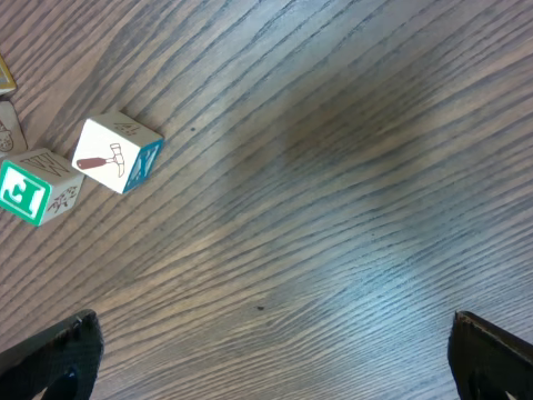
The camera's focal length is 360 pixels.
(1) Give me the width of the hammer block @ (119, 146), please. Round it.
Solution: Approximately 4 cm.
